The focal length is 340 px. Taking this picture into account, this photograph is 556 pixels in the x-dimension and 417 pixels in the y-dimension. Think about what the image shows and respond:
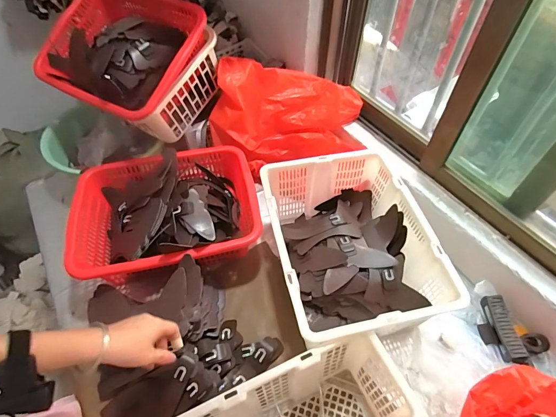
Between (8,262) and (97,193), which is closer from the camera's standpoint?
(97,193)

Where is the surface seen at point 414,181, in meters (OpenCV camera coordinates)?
(0.331, -0.064, 0.804)

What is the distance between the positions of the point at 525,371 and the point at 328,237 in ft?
1.32

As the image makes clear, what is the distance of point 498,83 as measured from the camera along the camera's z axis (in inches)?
24.21

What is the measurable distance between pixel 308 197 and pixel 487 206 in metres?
0.40

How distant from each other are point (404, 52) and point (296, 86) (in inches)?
10.63

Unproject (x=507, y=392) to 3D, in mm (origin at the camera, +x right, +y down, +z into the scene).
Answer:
(350, 280, 503)

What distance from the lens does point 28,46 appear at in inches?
59.02

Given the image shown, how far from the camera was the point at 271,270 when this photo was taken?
0.78 metres

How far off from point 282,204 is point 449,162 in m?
0.40

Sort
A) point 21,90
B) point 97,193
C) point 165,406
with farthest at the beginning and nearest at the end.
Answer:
1. point 21,90
2. point 97,193
3. point 165,406

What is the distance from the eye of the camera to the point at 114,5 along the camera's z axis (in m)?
0.89

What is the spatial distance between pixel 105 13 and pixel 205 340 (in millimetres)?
874

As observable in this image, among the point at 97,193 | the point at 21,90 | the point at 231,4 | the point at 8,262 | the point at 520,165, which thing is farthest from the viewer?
the point at 21,90

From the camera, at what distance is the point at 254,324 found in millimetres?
710

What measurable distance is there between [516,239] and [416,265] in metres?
0.22

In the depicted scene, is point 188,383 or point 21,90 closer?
point 188,383

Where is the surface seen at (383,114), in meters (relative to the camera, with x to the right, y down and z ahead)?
(0.290, -0.257, 0.912)

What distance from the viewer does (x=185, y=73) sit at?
760 mm

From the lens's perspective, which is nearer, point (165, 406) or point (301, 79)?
point (165, 406)

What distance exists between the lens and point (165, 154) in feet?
2.69

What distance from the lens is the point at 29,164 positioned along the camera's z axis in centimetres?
142.5

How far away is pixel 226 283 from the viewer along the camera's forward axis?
0.76m
